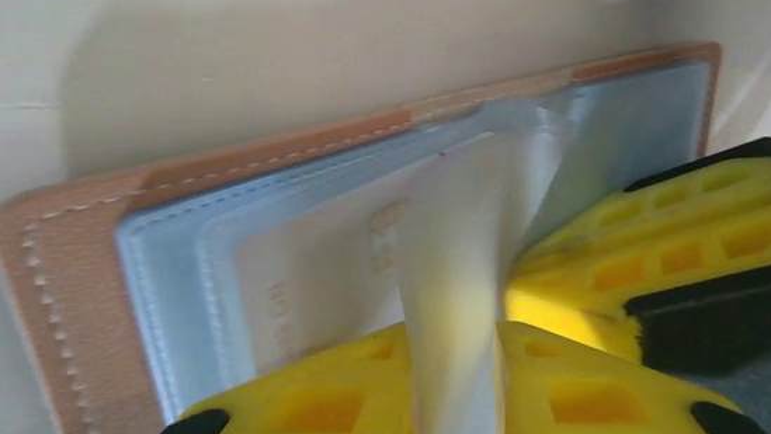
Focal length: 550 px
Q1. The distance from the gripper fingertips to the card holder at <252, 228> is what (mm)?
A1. 40 millimetres

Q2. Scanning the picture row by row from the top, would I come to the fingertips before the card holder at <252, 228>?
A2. no

